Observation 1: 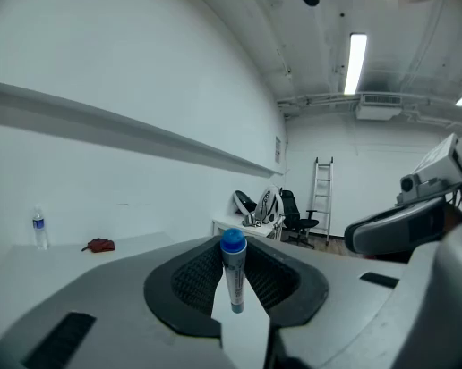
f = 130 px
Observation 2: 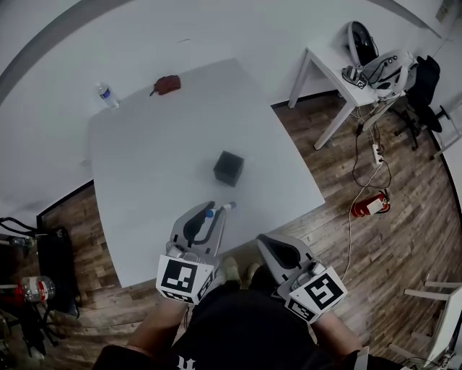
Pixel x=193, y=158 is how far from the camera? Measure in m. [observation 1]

~1.07 m.

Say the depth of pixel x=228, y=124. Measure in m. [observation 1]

~1.17 m.

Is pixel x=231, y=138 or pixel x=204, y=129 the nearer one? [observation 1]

Pixel x=204, y=129.

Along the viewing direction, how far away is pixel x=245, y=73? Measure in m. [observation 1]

~1.34 m.

